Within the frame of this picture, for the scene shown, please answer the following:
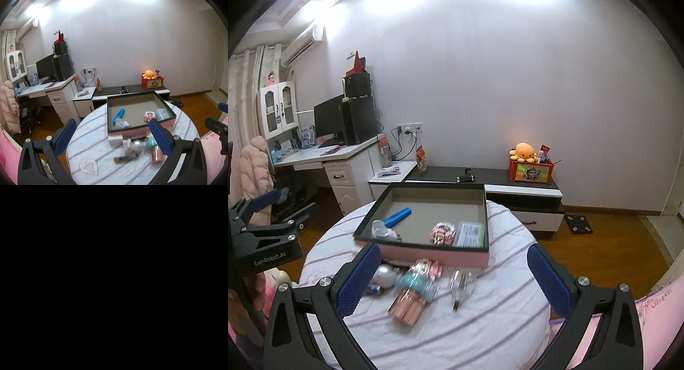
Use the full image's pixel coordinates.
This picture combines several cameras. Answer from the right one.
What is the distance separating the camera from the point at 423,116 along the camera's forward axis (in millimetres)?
1307

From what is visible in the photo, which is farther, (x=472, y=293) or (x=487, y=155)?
(x=487, y=155)

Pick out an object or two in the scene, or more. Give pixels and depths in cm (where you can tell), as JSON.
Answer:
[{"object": "white desk", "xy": [313, 155], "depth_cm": 113.0}, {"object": "black computer screen", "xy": [329, 119], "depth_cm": 125.8}, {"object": "red box", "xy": [530, 171], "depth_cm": 117.5}, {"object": "pink coat", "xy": [255, 168]}]

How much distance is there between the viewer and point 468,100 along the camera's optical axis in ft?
3.899

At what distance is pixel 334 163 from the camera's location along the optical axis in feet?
3.451

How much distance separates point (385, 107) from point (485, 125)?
0.867 m

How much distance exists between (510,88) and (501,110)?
0.668ft

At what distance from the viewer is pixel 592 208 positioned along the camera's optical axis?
141.5 centimetres

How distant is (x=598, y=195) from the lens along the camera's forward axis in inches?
52.88

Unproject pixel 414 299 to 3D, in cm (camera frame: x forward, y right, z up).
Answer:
(22.9, -5.8, -15.8)

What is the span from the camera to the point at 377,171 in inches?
54.80

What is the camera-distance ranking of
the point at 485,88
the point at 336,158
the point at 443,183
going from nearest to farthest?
the point at 443,183
the point at 336,158
the point at 485,88

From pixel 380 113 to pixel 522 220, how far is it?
1462 mm

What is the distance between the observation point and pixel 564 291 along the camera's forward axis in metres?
0.060

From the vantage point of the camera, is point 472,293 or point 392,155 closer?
point 472,293

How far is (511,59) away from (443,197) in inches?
46.97

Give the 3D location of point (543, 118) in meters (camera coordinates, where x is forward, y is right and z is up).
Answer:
(1.142, 0.709, 0.598)

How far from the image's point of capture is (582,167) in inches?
49.37
